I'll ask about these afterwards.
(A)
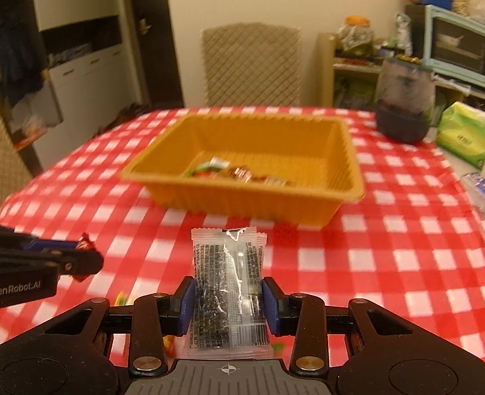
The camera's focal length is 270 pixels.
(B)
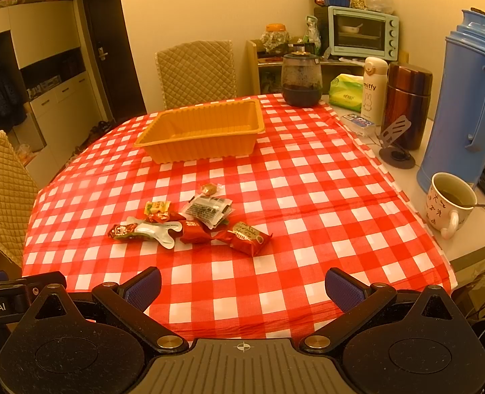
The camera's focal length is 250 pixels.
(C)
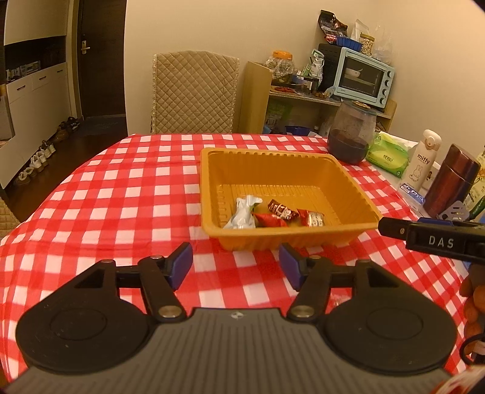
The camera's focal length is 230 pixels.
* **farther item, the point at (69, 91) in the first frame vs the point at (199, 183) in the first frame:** point at (69, 91) in the first frame
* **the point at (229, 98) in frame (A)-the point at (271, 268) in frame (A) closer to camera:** point at (271, 268) in frame (A)
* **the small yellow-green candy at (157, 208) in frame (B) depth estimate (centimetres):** 40.6
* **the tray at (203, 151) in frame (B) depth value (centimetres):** 50.8
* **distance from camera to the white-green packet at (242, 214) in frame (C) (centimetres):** 32.7
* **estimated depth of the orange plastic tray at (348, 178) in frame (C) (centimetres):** 37.8
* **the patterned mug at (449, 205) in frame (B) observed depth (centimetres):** 26.4
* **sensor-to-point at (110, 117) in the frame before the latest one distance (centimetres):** 302.5
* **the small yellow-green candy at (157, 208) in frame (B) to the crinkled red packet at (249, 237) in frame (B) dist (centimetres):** 17.8
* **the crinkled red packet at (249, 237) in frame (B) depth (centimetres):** 31.9
